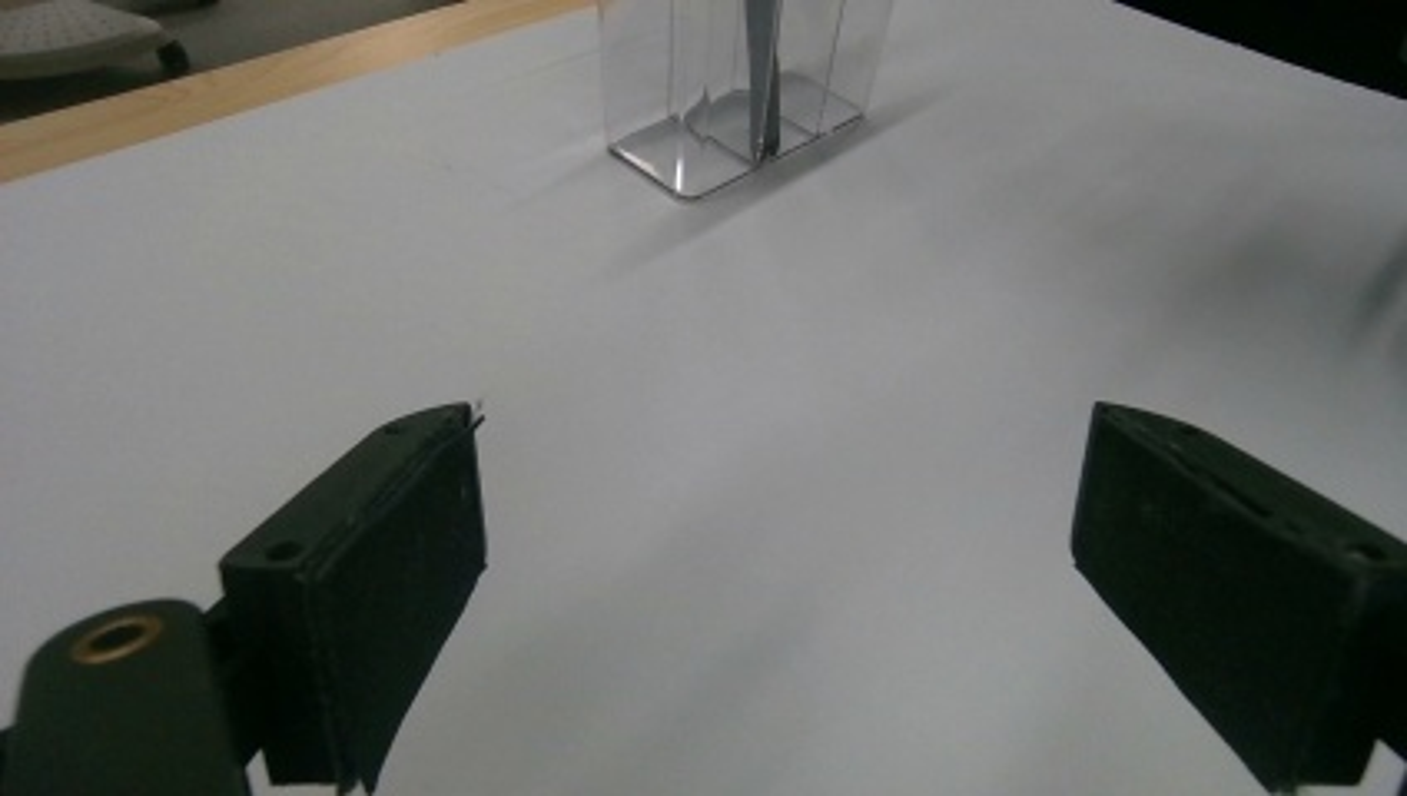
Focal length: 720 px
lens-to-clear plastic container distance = 27 cm
